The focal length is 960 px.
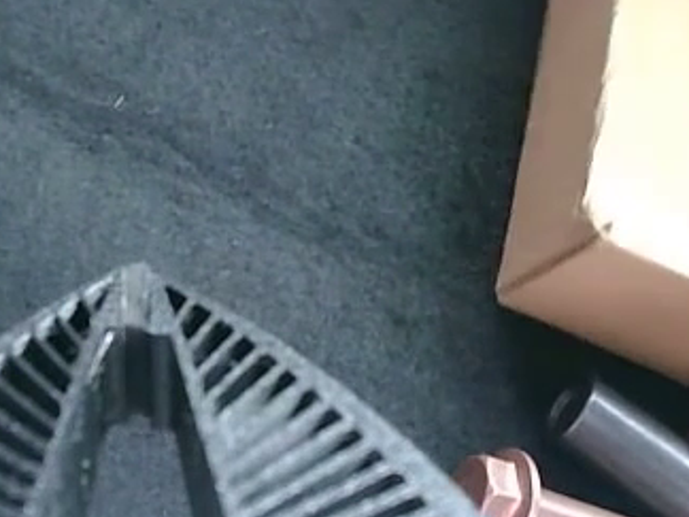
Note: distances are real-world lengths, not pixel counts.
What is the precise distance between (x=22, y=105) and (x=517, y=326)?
0.120m

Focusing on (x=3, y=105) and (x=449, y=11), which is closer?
(x=3, y=105)

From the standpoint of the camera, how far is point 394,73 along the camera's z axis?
0.242 metres

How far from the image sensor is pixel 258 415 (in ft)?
0.330

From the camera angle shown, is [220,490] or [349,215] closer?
[220,490]

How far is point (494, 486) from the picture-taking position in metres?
0.191

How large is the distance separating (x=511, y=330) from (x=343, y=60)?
0.246 ft

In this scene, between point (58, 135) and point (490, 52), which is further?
point (490, 52)

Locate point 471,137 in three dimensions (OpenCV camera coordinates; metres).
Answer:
(0.031, -0.030, 0.243)

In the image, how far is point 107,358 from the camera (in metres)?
0.111

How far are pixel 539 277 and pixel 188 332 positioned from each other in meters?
0.109

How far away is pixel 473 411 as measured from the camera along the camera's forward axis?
0.212m

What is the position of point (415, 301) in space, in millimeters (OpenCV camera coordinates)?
(15, 9, 217)

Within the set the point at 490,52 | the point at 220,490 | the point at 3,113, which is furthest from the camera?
the point at 490,52

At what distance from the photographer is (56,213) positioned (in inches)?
7.47

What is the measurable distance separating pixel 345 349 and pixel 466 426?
30mm

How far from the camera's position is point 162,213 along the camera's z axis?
20.0cm

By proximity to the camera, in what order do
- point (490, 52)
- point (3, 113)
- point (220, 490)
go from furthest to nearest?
point (490, 52)
point (3, 113)
point (220, 490)

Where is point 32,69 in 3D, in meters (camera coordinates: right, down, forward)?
(-0.067, -0.041, 0.200)

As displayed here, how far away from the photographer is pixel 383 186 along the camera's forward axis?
0.227 m

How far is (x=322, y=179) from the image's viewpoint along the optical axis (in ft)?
0.721

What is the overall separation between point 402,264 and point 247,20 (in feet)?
0.229

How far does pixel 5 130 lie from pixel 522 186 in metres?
0.121
